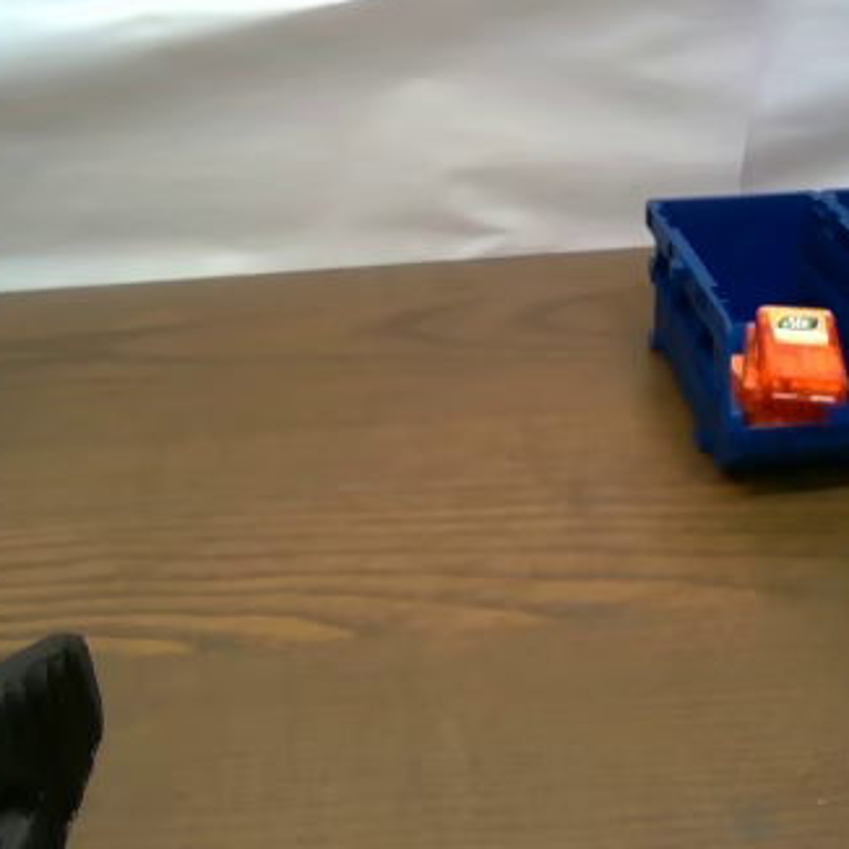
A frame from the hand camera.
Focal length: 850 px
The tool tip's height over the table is 16.9 cm.
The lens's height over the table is 25.0 cm.
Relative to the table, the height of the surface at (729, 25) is 15.3 cm.
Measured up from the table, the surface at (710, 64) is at 12.9 cm.
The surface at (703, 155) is 6.8 cm above the table.
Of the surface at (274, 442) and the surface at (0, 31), the surface at (274, 442) is lower.
